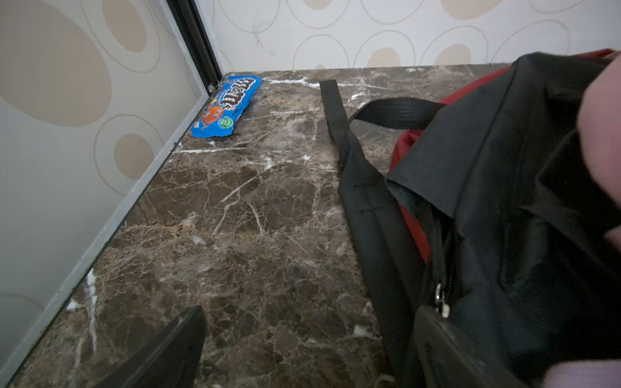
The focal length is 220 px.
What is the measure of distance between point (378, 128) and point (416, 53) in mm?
211

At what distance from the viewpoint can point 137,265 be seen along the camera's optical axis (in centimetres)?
18.8

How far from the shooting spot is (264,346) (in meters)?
0.144

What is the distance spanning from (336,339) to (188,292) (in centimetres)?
11.7

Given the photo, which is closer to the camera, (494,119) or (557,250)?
(557,250)

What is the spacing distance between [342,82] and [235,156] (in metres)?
0.198

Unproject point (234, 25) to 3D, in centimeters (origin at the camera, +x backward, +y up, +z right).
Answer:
(-37.0, 26.7, -12.7)

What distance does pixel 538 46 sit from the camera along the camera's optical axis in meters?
0.344

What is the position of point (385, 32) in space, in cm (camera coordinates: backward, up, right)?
(-35.7, 24.7, 12.6)

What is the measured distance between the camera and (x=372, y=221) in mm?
183

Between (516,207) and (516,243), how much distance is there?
20 millimetres

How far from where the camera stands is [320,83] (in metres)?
0.338

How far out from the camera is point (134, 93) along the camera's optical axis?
291 mm

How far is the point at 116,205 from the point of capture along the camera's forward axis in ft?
0.896

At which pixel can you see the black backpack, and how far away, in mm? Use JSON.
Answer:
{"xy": [521, 201], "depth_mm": 123}

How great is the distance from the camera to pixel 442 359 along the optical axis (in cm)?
7.7

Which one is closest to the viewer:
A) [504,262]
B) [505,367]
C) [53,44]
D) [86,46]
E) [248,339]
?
[505,367]

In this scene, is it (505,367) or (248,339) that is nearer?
(505,367)
